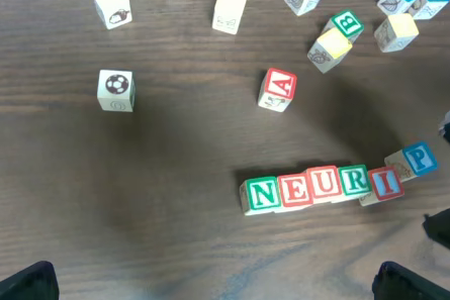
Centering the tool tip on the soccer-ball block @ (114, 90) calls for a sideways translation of 9 cm left.
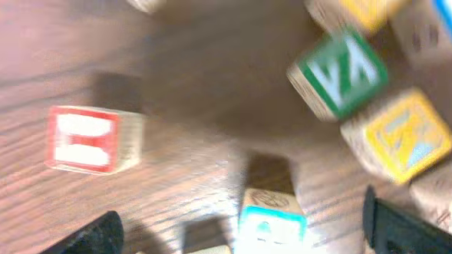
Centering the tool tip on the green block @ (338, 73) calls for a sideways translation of 4 cm right.
